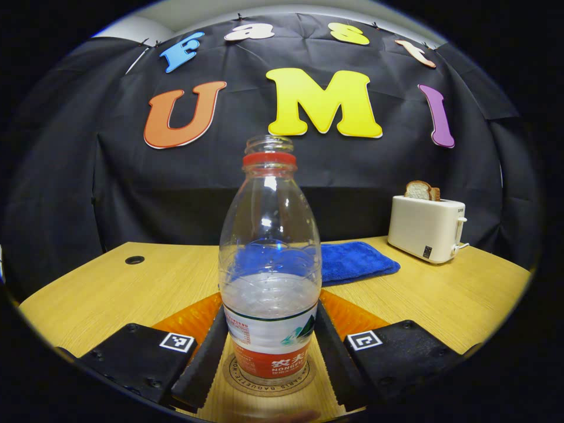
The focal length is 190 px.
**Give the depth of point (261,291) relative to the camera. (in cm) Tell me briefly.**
Point (261,291) appears at a camera distance of 8.3 cm.

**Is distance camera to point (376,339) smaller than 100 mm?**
Yes

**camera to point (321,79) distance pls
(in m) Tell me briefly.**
The depth of point (321,79) is 0.447 m.

